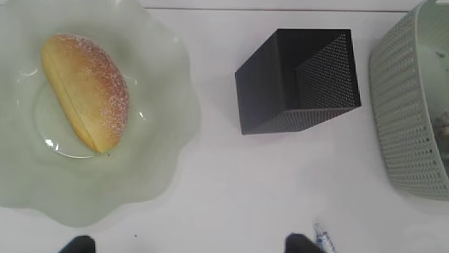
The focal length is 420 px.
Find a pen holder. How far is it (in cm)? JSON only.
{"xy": [297, 82], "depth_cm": 46.6}
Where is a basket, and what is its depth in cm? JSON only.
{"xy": [409, 108], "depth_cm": 42.5}
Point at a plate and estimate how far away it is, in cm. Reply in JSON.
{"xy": [2, 159], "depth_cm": 37.5}
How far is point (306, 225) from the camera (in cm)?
45.8
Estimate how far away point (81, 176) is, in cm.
40.7
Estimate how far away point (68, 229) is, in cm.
40.6
